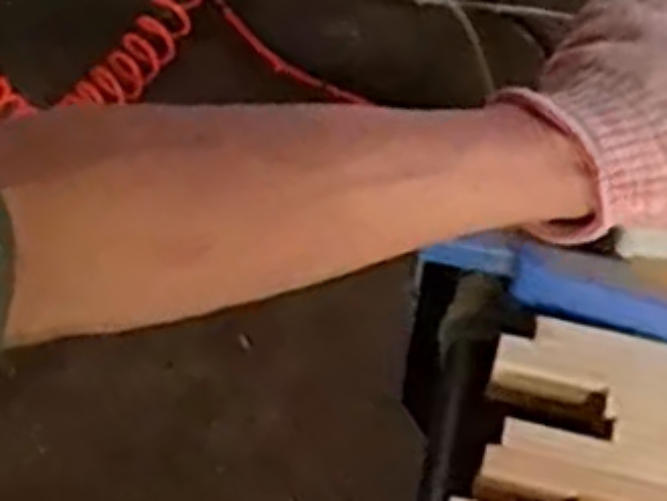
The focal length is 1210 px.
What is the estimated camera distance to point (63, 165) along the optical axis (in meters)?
0.390

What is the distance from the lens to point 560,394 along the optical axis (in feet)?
2.104

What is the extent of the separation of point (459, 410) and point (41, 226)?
13.35 inches

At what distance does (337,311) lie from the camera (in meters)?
1.746

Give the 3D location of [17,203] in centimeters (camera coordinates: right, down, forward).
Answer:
(-10.1, -1.5, 38.4)

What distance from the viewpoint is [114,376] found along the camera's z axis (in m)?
1.771

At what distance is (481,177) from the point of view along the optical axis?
46.0 centimetres

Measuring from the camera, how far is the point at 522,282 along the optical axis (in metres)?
0.655

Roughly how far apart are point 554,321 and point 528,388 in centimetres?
3.8

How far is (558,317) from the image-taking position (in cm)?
65.0

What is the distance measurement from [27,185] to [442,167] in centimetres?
15.7

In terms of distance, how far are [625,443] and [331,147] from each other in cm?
25.3

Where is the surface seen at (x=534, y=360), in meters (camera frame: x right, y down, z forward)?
(0.104, 0.056, 0.638)

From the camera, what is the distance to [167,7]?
207.4 centimetres

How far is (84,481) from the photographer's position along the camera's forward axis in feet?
5.527

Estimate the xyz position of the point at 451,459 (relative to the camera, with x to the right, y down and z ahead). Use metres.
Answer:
(0.063, 0.112, 0.661)
